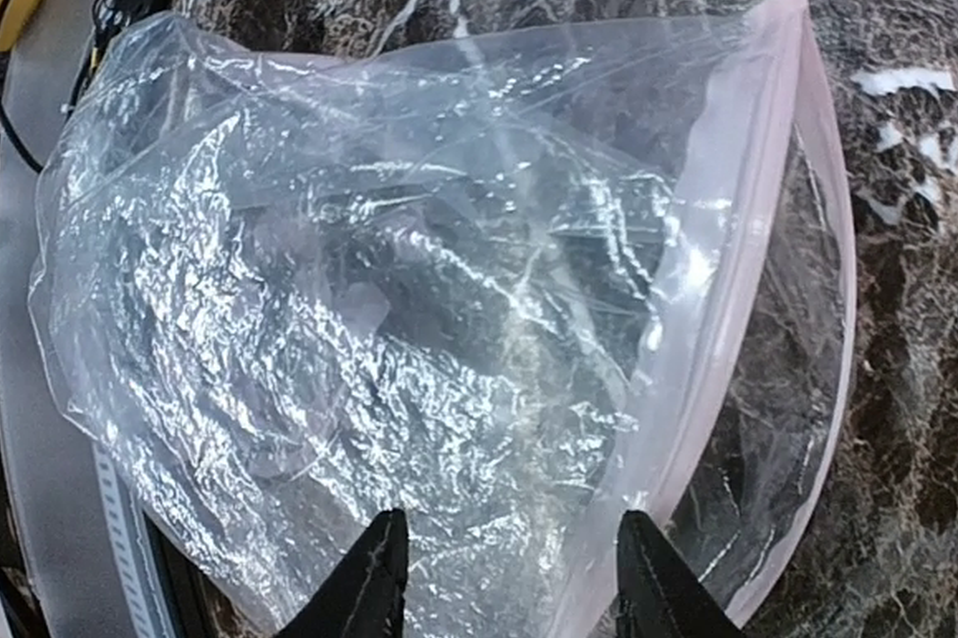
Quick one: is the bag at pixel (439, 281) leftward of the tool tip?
yes

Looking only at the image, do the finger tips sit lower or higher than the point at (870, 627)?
higher

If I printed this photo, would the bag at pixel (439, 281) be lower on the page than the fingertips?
no

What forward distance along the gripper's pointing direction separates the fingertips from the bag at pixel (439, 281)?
7.8 cm

